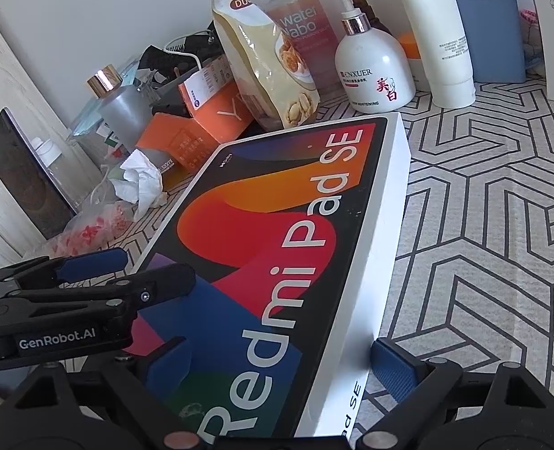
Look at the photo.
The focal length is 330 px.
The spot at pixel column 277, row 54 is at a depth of 29.6 centimetres.
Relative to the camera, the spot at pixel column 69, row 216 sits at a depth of 46.7 centimetres.
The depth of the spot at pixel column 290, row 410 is 11.1 centimetres.
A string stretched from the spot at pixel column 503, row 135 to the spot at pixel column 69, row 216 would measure 57.4 centimetres.
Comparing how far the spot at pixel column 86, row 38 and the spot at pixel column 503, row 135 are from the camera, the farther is the spot at pixel column 86, row 38.
